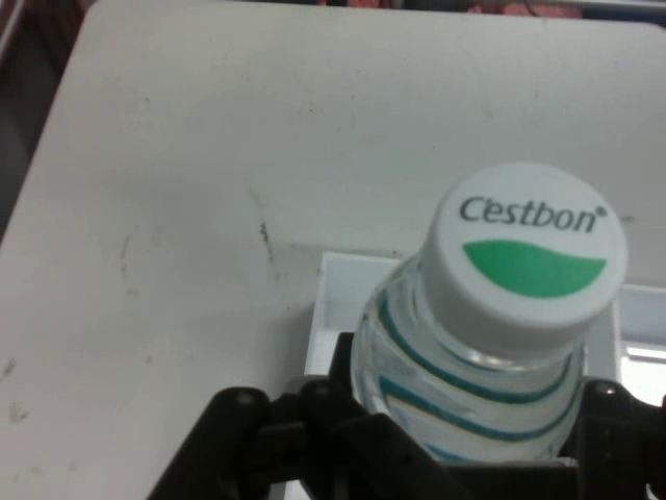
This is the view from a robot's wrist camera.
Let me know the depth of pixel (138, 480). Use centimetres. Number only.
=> 44.6
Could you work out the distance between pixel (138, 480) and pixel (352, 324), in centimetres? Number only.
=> 18.9
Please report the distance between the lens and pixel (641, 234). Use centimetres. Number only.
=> 53.0
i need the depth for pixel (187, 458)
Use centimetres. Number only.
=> 10.8
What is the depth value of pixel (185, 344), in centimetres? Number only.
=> 49.1
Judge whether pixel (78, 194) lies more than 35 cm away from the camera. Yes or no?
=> Yes.
